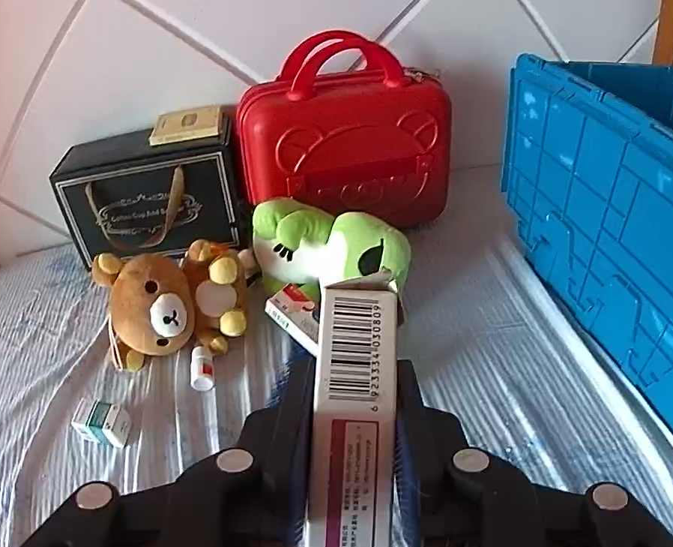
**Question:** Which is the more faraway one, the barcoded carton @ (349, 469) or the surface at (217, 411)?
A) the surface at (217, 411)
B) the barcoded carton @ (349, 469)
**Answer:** A

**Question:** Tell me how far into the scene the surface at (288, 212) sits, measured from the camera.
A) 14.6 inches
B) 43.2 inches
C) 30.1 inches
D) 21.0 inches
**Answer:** D

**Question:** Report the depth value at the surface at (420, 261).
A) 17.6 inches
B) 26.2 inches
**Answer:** B

